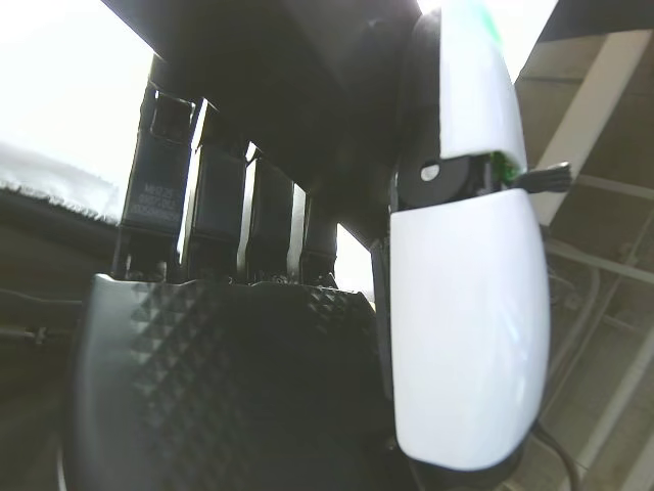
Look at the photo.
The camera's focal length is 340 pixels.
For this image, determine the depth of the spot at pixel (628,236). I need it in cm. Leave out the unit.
186
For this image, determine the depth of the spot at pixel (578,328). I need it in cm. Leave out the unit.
189
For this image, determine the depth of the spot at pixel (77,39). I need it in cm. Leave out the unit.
26
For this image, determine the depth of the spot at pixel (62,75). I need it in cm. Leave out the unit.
27
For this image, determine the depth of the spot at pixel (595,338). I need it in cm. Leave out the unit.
184
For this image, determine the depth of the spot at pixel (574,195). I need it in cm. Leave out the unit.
203
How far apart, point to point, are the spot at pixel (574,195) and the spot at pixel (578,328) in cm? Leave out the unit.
80
